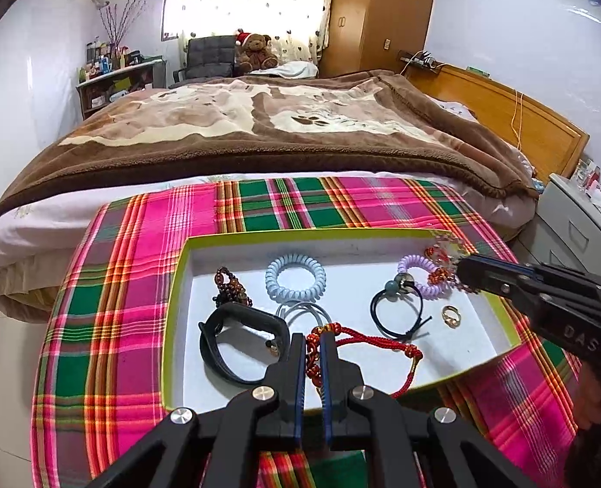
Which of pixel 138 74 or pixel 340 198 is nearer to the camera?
pixel 340 198

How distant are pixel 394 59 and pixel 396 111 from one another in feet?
2.727

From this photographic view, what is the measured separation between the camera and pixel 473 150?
0.727 metres

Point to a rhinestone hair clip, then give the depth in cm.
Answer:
(443, 251), 25.9 cm

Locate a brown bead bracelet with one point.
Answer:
[229,283]

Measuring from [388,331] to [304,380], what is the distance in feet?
0.438

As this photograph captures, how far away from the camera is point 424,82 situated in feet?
4.949

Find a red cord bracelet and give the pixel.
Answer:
(372, 346)

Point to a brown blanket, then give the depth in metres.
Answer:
(272, 130), 0.648 metres

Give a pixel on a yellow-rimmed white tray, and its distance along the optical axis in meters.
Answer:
[177,303], 0.181 meters

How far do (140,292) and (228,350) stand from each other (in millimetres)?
104

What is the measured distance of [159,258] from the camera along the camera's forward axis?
0.241 meters

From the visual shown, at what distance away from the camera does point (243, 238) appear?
0.232m

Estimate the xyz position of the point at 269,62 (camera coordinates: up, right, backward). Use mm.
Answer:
(1617, -281, -1947)

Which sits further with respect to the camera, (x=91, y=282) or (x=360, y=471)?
(x=91, y=282)

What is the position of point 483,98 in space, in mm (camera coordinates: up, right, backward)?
(882, 1031, -1101)

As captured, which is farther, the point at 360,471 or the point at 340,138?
the point at 340,138

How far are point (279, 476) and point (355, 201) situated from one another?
12.35 inches

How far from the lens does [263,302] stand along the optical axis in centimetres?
21.3

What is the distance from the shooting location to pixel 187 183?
0.431 metres

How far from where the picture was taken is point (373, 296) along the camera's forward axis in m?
0.227

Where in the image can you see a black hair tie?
[395,314]

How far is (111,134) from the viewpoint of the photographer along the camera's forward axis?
575mm
